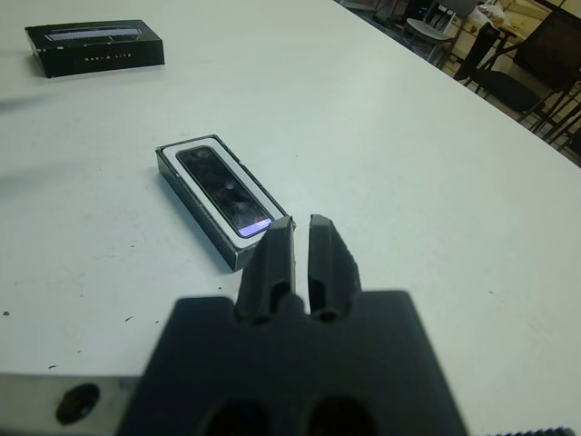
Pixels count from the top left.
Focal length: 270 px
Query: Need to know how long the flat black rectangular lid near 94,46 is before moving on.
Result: 111 mm.
